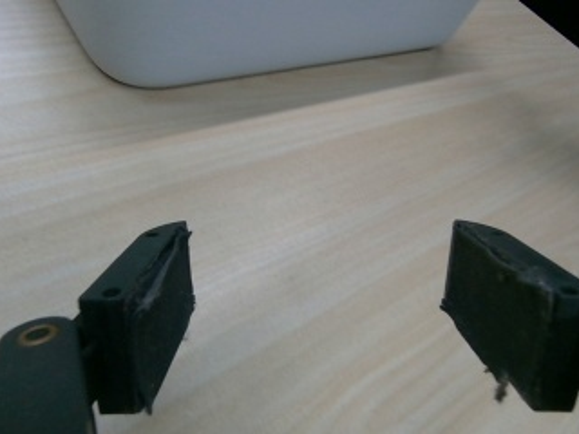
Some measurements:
- Compute the depth of the point at (149, 239) in camera coordinates.
- 8.6 centimeters.
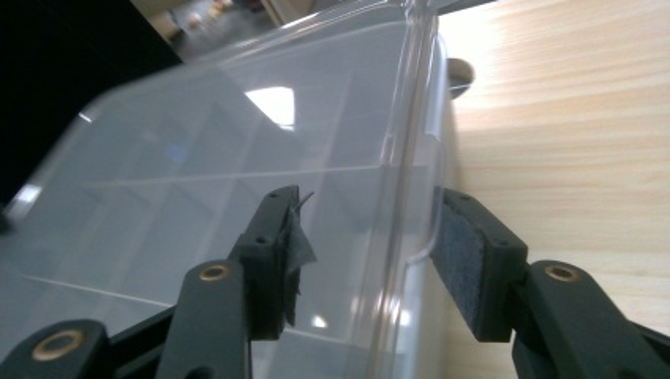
- Compute the depth of the point at (636, 163) in camera coordinates.
- 18.0 centimeters.
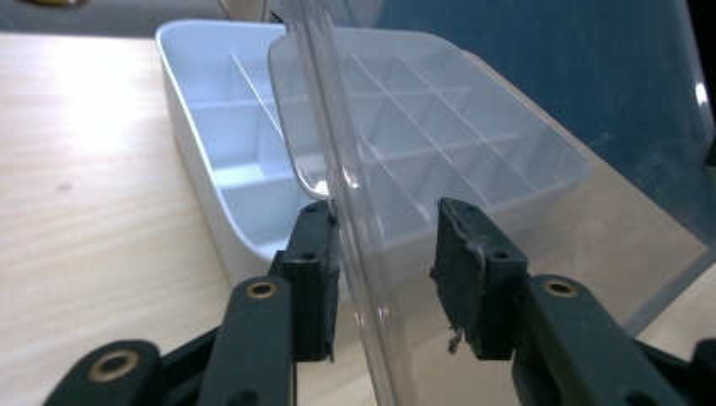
- Compute the depth of the point at (63, 217) in camera coordinates.
- 22.9 centimeters.
